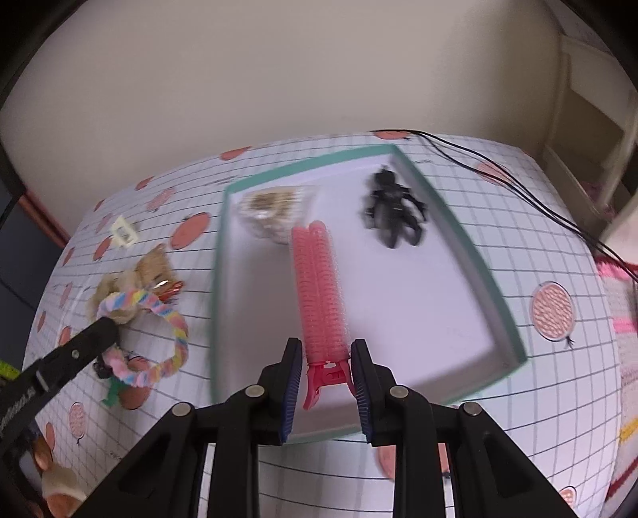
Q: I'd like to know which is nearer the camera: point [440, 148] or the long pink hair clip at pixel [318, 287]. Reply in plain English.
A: Of the long pink hair clip at pixel [318, 287] and point [440, 148], the one nearer the lens is the long pink hair clip at pixel [318, 287].
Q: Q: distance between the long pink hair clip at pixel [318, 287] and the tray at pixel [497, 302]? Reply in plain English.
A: distance from the long pink hair clip at pixel [318, 287] to the tray at pixel [497, 302] is roughly 14.0 cm
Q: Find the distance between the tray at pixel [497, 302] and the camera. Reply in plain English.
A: The tray at pixel [497, 302] lies at roughly 15.5 cm from the camera.
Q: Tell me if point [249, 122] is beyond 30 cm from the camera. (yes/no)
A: yes
